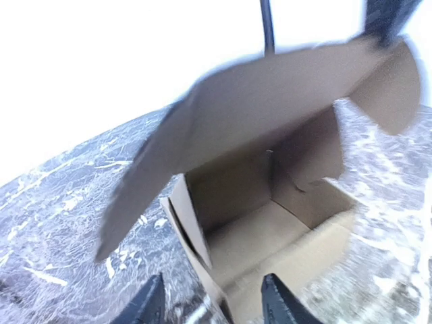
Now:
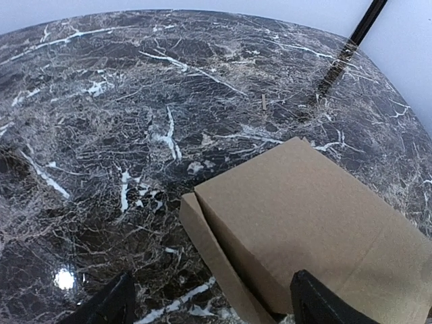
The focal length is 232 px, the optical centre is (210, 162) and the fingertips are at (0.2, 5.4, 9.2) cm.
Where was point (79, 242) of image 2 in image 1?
[81, 314]
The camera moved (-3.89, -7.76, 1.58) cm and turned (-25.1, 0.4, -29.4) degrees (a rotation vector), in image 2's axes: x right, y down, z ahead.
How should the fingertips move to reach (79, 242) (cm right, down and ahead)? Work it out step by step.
Match in image 1: (81, 314)
Lens distortion: large, but it mostly cancels out here
With the camera's turn undone = (81, 314) rotated by (25.1, -0.4, 29.4) degrees = (64, 129)
Parallax in y = 129 - 242 = -113 px
Pixels from centre = 129 - 162 = -33 px
Depth = (focal length · move down - pixels from centre · move ahead) / parallax = (232 · (-7.76) - (-33) · 1.58) / (-113) = (-1800.32 - (-52.14)) / (-113) = -1748.18 / (-113) = 15.5 cm
Right of the camera ≈ -10.3 cm
Down from the camera ≈ 6.3 cm
Offset = (right, down, depth) - fingertips = (-10.3, 6.3, 15.5) - (0.2, 5.4, 9.2) = (-10.5, 0.9, 6.3) cm
Between the fingers? no
